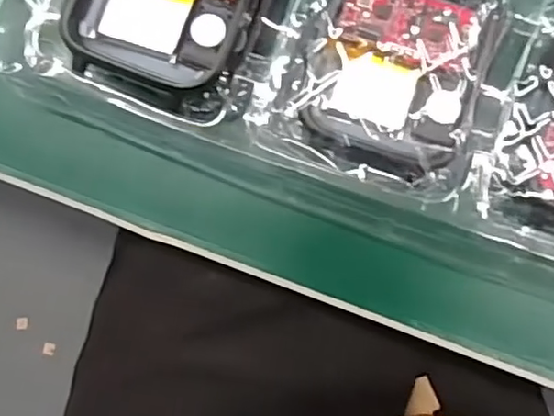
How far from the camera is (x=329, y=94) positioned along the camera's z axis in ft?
0.46

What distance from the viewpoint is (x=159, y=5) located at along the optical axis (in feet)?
0.43

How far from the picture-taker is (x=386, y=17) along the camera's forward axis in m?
0.14

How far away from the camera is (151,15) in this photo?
0.425ft

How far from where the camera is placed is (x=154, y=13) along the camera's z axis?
12.9cm

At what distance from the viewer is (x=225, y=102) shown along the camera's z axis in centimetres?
13.2

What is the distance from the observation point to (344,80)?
138 mm
